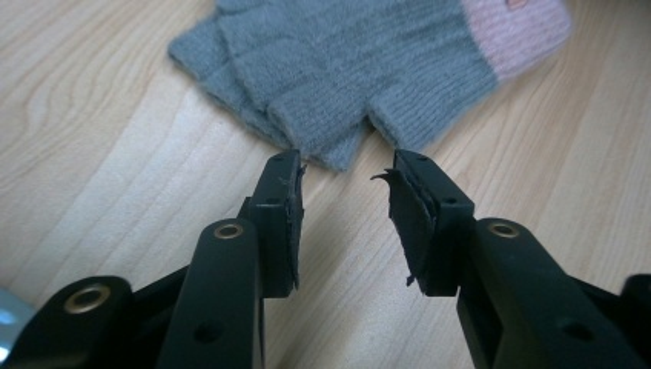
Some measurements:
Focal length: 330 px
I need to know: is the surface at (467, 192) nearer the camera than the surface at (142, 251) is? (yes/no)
no

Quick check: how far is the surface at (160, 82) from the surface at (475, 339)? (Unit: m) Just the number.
0.148

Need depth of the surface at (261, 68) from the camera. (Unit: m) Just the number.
0.141

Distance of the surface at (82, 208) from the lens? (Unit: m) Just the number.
0.121

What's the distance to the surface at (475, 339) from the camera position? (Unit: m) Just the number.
0.069

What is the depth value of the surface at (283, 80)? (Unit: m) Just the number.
0.140

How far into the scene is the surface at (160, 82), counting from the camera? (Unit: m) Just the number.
0.143

